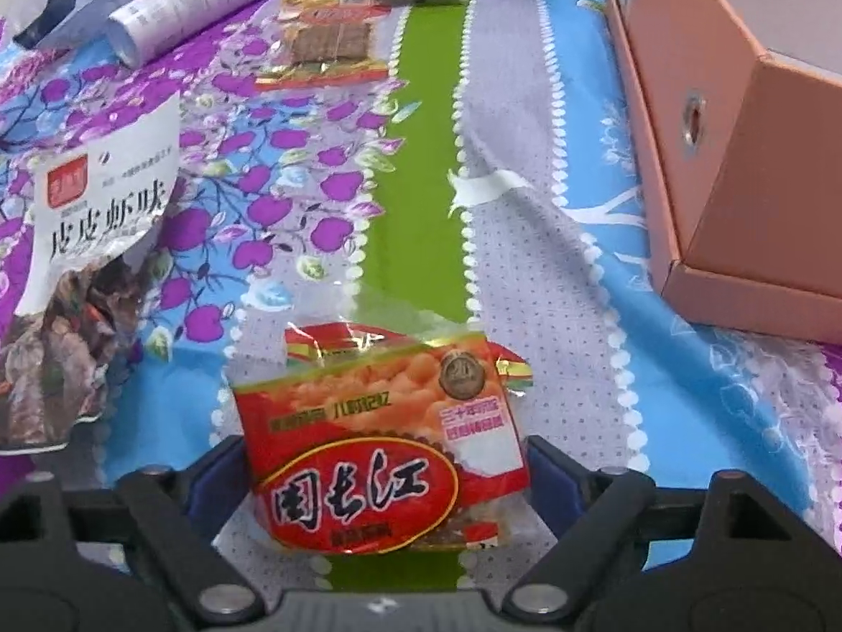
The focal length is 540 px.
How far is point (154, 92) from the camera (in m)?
0.331
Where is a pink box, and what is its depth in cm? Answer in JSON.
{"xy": [789, 75], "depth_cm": 10.3}
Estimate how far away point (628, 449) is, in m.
0.169
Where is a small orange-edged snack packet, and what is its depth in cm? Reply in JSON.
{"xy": [378, 451], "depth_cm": 12.4}
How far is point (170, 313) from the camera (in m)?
0.216
